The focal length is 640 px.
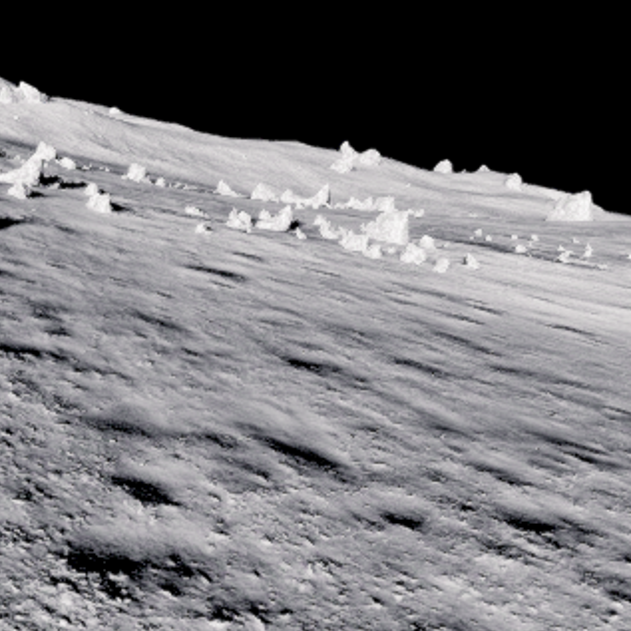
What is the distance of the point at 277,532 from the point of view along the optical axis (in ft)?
16.1

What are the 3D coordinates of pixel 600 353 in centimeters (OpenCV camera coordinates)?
(582, 89, 1475)

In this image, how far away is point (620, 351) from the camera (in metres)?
15.3

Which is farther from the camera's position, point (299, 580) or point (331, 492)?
point (331, 492)

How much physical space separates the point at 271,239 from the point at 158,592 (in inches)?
712

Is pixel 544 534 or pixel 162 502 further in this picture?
pixel 544 534

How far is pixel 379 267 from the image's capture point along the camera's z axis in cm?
1991

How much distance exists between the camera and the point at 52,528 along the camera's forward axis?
4.11 m

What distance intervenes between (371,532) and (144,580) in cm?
212

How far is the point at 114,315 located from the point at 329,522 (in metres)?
5.66

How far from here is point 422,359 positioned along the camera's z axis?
37.2 feet

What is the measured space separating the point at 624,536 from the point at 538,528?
938 millimetres

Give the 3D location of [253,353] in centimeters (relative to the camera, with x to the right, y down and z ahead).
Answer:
(-96, 58, 943)

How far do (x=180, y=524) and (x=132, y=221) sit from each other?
663 inches

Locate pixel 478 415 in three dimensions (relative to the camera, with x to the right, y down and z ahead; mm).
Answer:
(2145, 1399, 9162)

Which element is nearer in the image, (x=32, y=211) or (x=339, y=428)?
(x=339, y=428)

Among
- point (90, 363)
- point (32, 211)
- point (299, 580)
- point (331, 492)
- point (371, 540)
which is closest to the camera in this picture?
point (299, 580)

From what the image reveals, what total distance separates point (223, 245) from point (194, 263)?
3.50 meters

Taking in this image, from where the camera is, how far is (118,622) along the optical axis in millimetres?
3452

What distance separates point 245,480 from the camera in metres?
5.59

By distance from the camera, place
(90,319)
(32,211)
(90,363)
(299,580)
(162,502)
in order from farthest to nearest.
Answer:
(32,211) > (90,319) > (90,363) > (162,502) > (299,580)

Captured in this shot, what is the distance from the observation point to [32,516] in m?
4.17

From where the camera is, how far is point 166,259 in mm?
15105
